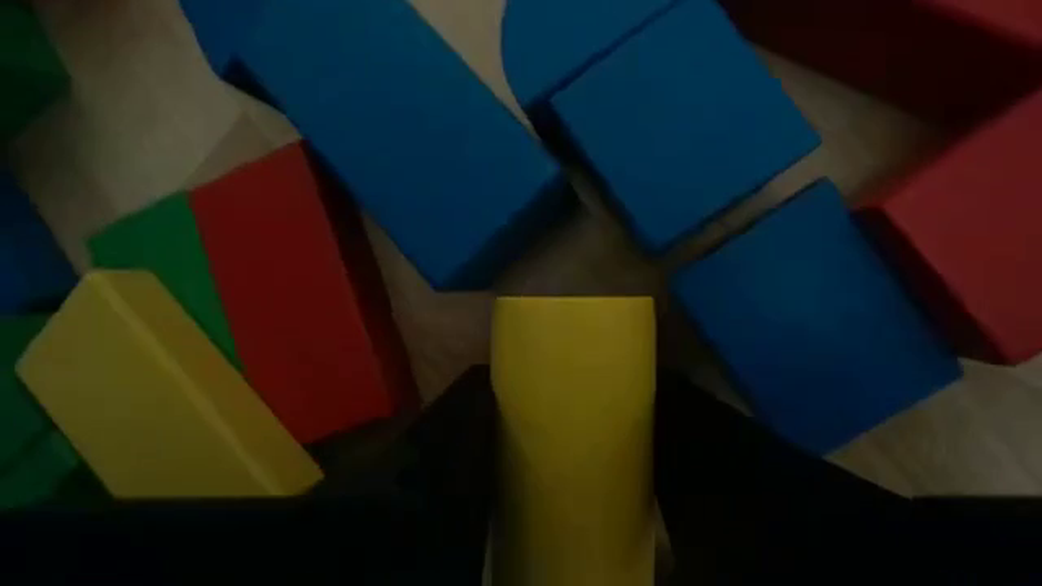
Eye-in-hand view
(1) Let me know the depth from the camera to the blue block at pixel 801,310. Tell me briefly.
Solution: The blue block at pixel 801,310 sits about 77 mm away.
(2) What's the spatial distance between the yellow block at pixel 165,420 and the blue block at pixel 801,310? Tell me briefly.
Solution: Estimated: 106 mm.
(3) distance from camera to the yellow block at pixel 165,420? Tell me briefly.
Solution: It's about 91 mm away.
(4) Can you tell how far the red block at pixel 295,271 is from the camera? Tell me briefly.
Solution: Its depth is about 100 mm.
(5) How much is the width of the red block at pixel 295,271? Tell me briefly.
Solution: Roughly 30 mm.
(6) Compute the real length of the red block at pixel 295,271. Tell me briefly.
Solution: 54 mm or so.
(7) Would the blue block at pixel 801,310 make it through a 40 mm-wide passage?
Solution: Yes
